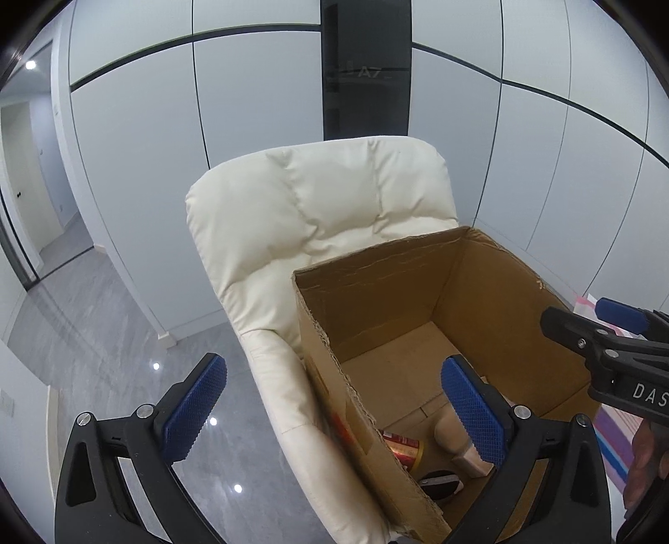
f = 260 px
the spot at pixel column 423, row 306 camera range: 43 centimeters
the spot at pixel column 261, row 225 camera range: 35 centimeters
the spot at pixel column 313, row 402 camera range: 28 centimeters
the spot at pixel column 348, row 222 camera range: 46 centimeters
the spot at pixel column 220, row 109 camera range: 54 centimeters
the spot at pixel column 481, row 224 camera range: 150 centimeters
